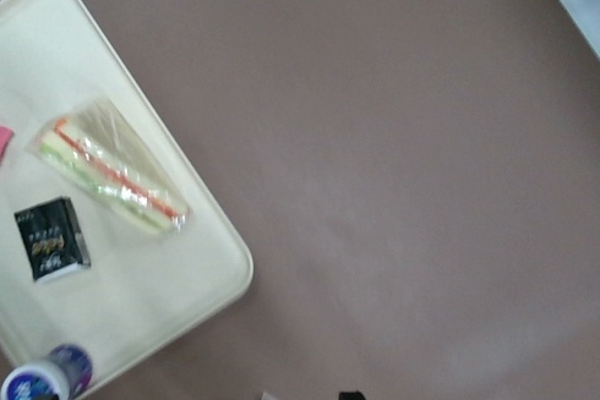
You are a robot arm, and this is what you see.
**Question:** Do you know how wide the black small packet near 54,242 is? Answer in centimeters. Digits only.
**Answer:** 5.3

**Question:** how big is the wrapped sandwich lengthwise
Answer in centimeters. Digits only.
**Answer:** 14.9

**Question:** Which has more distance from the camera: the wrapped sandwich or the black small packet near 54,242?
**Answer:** black small packet

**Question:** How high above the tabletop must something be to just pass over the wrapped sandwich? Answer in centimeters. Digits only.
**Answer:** 10.3

